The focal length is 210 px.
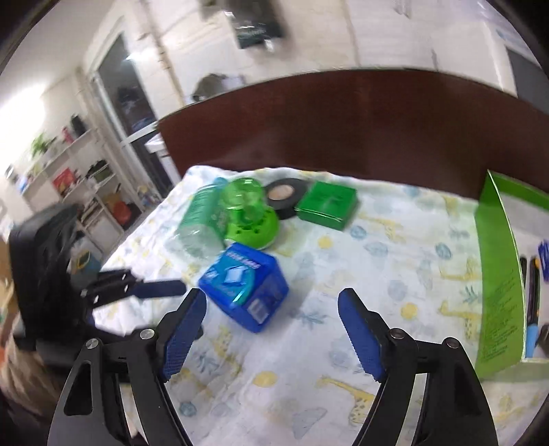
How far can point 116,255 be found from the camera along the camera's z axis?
0.344m

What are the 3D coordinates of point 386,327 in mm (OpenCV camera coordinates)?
(48, 39, 74)

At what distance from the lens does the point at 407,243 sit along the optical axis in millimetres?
195

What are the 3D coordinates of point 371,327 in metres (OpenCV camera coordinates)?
(0.041, 0.039, 0.075)

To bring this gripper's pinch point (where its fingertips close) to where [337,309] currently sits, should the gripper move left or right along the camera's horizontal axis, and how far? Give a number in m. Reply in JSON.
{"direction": "right", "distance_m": 0.055}

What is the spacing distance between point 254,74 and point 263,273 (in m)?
0.845

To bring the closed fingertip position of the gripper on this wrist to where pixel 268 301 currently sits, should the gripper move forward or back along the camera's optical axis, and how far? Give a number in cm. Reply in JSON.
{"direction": "forward", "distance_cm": 4.0}

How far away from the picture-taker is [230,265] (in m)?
0.171

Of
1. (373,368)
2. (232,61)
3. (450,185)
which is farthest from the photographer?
(232,61)

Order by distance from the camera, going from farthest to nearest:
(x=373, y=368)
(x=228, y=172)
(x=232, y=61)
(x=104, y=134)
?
(x=104, y=134)
(x=232, y=61)
(x=228, y=172)
(x=373, y=368)

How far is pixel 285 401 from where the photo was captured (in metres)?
0.126

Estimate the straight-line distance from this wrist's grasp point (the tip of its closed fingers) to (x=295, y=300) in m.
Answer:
0.070

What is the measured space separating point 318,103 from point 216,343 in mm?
285

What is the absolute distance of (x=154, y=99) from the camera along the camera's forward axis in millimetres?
962

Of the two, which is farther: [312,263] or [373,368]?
[312,263]

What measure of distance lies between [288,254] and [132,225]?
7.510 ft

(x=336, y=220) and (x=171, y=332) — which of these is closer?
(x=171, y=332)

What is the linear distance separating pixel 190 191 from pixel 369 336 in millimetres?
429

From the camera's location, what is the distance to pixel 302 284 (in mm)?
201

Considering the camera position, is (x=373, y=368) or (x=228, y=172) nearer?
(x=373, y=368)

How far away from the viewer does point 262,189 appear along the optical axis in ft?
0.658

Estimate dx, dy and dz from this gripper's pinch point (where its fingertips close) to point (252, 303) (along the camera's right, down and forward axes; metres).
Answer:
(-0.017, 0.016, 0.024)

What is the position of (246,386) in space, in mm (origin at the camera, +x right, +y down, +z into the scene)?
(-22, 125, 141)

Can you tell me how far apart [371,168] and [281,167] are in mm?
138

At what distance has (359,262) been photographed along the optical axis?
0.199 m

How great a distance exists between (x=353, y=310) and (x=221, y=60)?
0.996m

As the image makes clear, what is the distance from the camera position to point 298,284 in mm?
203
